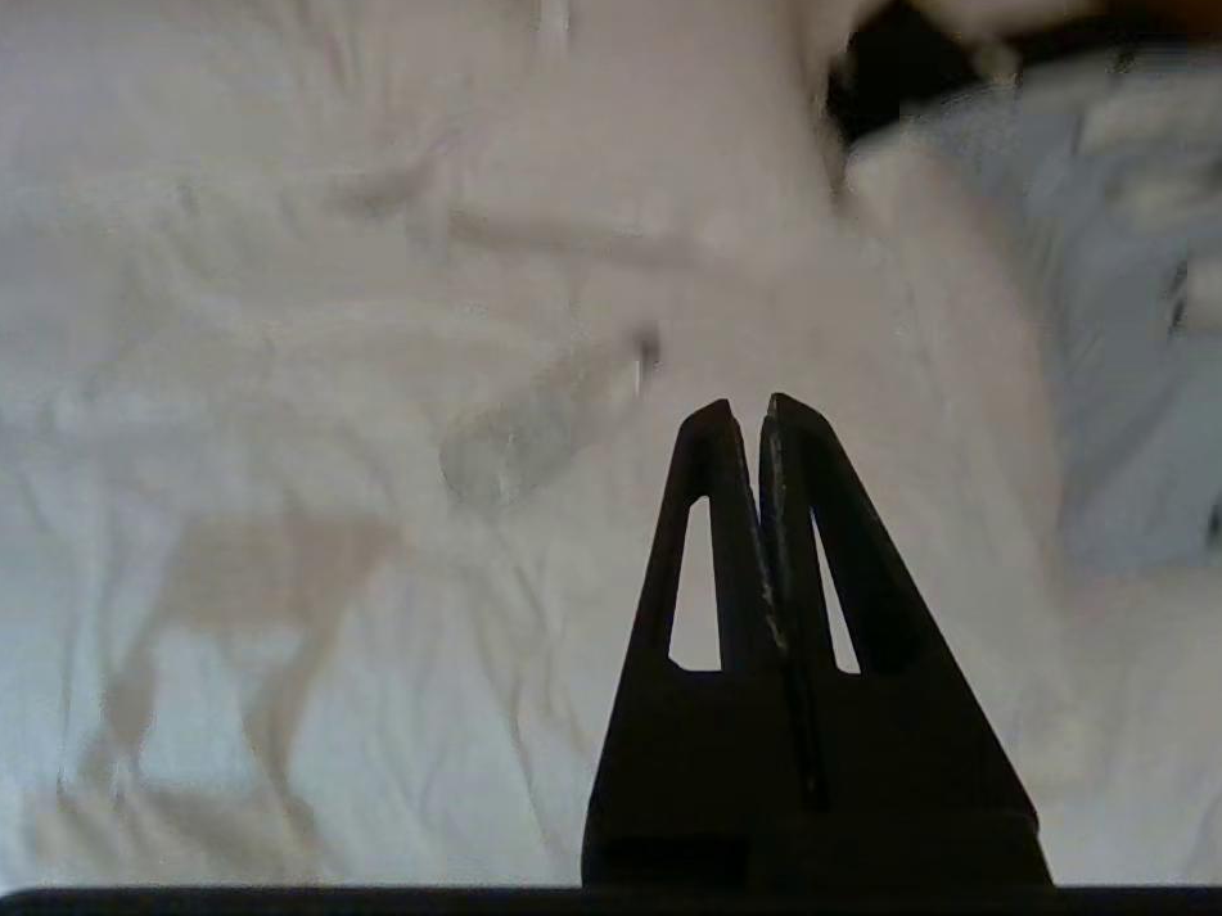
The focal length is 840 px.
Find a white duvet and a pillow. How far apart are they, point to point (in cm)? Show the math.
White duvet: pixel (246, 669), depth ≈ 49.5 cm
Pillow: pixel (650, 147), depth ≈ 82.7 cm
Offset across the image ≈ 48.9 cm
Depth offset = 82.7 - 49.5 = 33.2 cm
Distance = sqrt(offset across the image^2 + depth offset^2) = sqrt(48.9^2 + 33.2^2) = 59.1 cm
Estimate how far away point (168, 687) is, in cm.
49.0
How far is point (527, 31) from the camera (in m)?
0.88
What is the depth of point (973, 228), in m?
0.75
